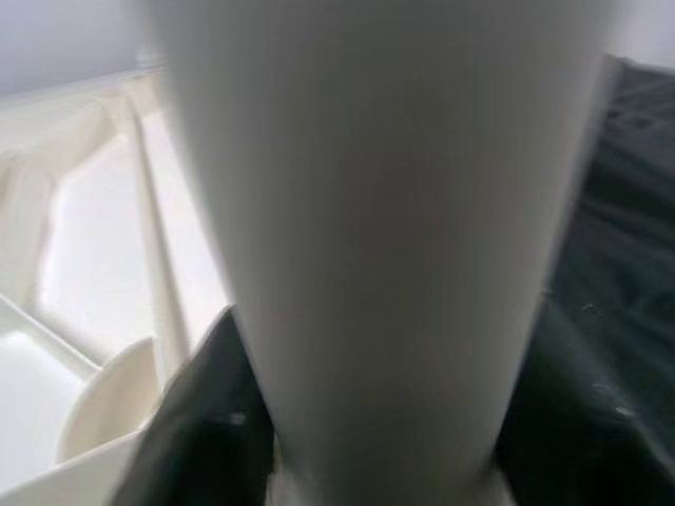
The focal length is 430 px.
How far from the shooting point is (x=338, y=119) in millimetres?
45

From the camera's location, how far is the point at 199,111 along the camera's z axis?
50mm

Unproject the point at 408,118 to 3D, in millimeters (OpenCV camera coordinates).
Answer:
(8, -14, 45)

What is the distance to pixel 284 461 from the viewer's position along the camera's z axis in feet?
0.214

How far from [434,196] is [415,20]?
0.018m

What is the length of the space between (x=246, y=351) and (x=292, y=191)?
2.6 cm

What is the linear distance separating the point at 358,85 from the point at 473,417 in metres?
0.044

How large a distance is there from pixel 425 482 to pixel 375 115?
50 mm

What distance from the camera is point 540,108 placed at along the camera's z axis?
47 mm

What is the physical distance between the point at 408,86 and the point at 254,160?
0.063 ft

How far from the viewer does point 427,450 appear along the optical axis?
0.057 meters

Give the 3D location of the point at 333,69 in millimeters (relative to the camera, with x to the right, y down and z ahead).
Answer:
(0, -18, 44)

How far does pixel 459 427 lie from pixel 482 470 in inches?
0.43

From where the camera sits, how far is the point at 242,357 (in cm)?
6.1

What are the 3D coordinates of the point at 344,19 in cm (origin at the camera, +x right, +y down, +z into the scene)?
(0.1, -2.2, 4.2)

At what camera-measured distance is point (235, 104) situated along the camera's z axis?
0.155ft

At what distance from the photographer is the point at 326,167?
1.88 inches

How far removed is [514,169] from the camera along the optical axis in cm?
5.0
